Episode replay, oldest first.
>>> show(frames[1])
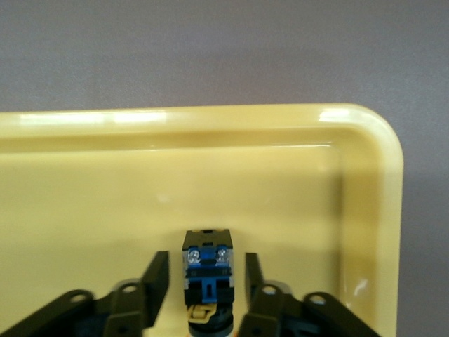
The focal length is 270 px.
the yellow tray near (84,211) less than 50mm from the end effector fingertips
no
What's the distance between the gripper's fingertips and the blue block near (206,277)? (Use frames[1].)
8mm
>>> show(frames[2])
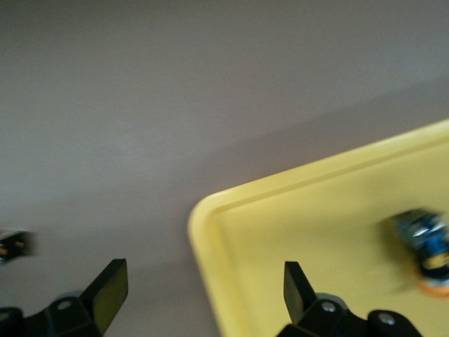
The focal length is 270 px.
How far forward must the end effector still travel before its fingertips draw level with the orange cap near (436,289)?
84mm
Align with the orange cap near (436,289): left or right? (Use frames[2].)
right
